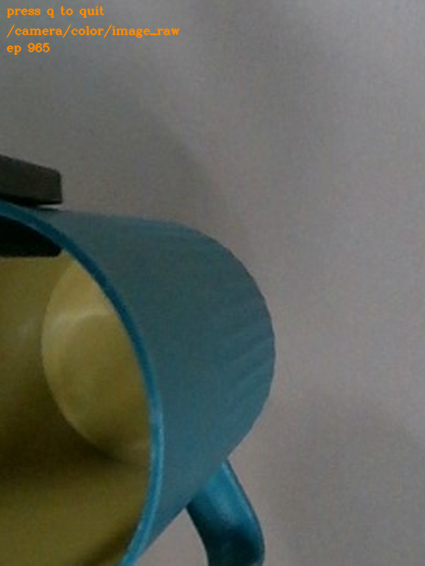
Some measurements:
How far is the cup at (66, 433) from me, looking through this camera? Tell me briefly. The cup at (66, 433) is at a depth of 8.7 inches.
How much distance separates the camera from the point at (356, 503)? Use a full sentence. The z-distance from the camera to the point at (356, 503) is 13.6 inches.
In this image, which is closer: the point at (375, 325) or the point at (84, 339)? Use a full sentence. Of the point at (375, 325) and the point at (84, 339), the one in front from the camera's view is the point at (84, 339).
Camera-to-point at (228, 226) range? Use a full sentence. The point at (228, 226) has a depth from the camera of 14.2 inches.
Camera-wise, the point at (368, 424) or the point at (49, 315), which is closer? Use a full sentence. Between the point at (368, 424) and the point at (49, 315), the one that comes first in depth is the point at (49, 315).
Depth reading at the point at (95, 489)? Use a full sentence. From the viewpoint of this photo, the point at (95, 489) is 8.1 inches away.
